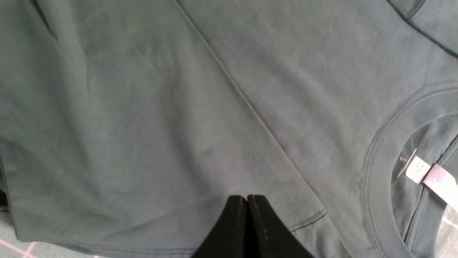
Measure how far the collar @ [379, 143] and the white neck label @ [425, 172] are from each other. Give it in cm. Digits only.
5.2
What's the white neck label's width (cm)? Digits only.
1.8
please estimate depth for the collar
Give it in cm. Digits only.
28.9
